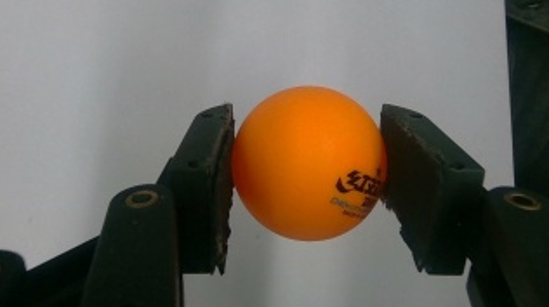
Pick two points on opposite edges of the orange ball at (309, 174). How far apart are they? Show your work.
Actual size ≈ 3.5 cm
Edge pixels: (309, 87), (309, 240)
Apparent size = 240 - 87 = 153 px
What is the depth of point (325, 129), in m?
0.083
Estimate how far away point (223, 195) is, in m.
0.082
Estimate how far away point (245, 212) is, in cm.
20.3
